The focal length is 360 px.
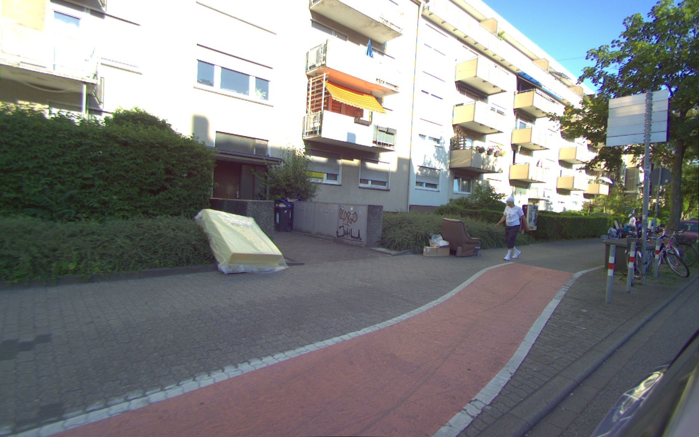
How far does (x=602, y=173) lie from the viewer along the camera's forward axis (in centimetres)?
4492

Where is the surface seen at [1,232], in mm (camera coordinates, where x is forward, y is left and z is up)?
(4918, 4675, -237)

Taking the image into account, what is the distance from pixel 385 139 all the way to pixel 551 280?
11286 mm

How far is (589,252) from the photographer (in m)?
12.2

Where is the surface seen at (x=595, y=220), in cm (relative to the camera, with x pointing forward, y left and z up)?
(1929, -1337, -34)

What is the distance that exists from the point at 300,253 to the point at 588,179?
38.2 m

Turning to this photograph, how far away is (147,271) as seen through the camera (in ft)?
18.2

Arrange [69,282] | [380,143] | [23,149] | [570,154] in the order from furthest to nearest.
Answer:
[570,154], [380,143], [23,149], [69,282]

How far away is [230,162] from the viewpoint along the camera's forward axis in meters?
13.5

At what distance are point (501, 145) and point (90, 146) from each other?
2719 cm

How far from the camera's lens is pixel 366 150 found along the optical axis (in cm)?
1850

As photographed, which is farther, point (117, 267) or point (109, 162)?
point (109, 162)

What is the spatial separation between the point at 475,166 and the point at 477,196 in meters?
5.16

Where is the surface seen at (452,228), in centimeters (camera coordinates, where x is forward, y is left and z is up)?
(997, -297, -38)

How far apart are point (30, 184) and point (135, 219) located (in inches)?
77.7

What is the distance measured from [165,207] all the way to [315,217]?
16.4ft

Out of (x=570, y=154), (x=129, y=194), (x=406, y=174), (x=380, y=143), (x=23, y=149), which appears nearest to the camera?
(x=23, y=149)

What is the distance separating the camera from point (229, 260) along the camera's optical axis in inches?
235

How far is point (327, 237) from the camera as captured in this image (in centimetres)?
1135

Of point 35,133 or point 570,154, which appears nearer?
point 35,133

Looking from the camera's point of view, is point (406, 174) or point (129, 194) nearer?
point (129, 194)

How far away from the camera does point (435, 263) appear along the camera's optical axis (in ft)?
27.3

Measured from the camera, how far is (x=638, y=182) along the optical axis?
171 ft
